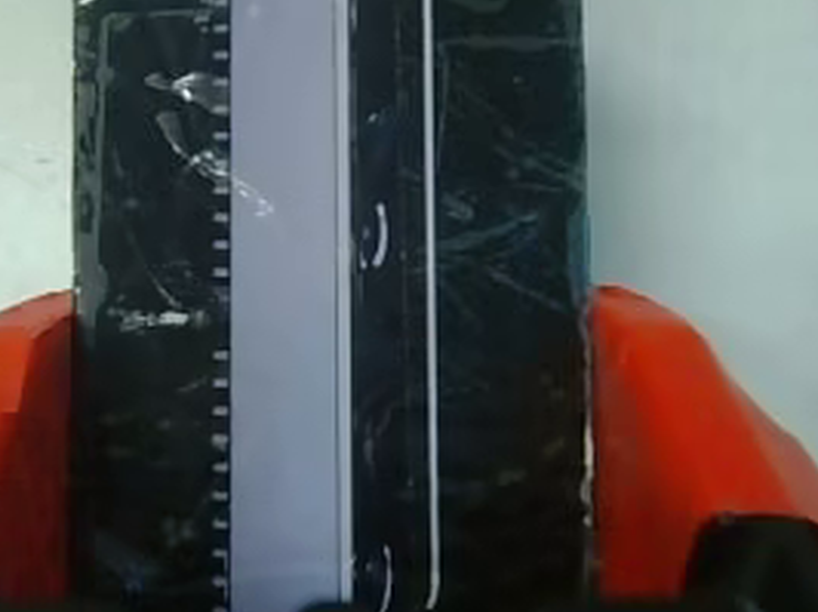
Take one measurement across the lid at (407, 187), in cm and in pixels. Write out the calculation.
Physical size ≈ 6.1 cm
Edge pixels: (78, 187), (585, 187)
Size in pixels = 585 − 78 = 507 px
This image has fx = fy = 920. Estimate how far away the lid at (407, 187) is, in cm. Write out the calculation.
Depth = focal length × physical size ÷ size in pixels = 920 × 6.1 ÷ 507 = 11.1 cm
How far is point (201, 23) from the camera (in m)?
0.11
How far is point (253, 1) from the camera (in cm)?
11.2
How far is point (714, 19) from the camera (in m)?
0.18
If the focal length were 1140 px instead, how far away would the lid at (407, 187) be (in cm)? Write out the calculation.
Depth = focal length × physical size ÷ size in pixels = 1140 × 6.1 ÷ 507 = 13.7 cm
